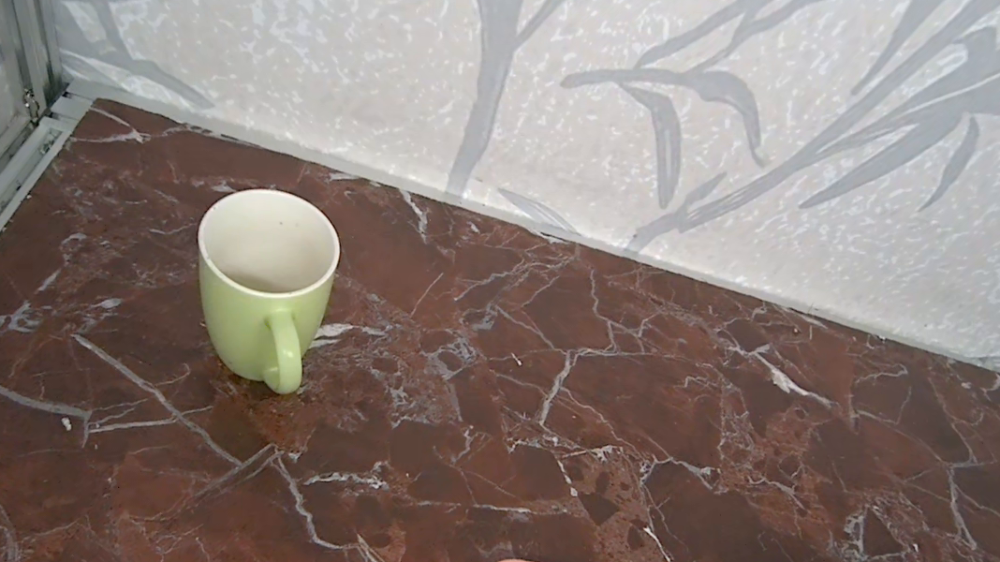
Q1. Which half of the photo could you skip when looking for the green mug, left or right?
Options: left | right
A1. right

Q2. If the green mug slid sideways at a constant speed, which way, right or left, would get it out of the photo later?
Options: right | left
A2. right

